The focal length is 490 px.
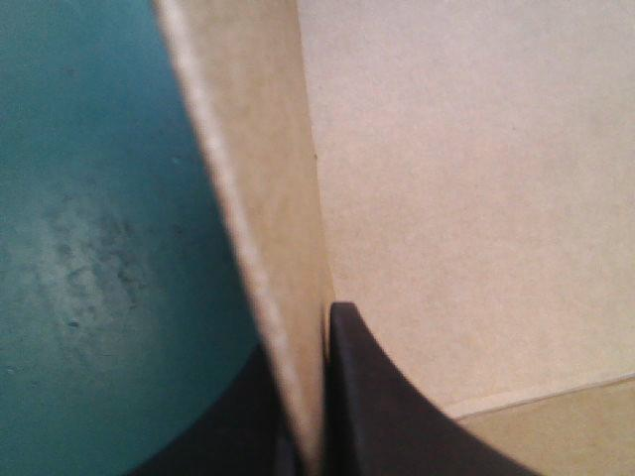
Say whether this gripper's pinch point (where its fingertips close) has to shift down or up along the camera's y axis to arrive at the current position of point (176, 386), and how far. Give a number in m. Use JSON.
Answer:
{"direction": "down", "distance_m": 0.033}

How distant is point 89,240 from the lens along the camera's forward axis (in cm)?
17.0

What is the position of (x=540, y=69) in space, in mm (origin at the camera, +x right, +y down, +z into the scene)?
(75, -48, 165)

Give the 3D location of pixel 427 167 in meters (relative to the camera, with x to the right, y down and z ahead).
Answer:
(0.038, -0.015, 0.162)

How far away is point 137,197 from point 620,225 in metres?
0.17

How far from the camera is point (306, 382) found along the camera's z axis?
9.0 cm

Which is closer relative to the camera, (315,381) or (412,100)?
(315,381)

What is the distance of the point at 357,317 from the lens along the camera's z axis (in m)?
0.11

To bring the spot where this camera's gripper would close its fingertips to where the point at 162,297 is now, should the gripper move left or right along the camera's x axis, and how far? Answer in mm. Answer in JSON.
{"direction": "left", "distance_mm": 56}

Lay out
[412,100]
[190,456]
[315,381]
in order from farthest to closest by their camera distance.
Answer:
[412,100] > [315,381] > [190,456]

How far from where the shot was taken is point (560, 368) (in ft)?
0.59

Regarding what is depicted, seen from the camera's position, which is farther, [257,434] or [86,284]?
[86,284]

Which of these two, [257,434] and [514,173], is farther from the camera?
[514,173]

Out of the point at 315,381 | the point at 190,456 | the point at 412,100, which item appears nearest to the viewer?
the point at 190,456

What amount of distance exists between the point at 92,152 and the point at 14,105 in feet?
0.09

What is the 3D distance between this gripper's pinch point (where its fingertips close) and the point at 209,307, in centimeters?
7.0

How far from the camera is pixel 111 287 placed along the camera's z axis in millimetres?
174

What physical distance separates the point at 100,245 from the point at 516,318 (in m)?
0.15

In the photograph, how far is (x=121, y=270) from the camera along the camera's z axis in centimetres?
17.3

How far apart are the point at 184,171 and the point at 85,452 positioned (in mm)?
114

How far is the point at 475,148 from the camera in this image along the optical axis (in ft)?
0.54

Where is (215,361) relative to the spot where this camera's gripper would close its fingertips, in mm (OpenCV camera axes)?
(-38, 23, 62)

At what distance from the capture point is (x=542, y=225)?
0.561 ft

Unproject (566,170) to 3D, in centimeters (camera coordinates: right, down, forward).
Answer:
(8.6, -1.5, 16.9)

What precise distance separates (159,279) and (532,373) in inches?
5.44

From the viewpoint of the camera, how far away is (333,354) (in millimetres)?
95
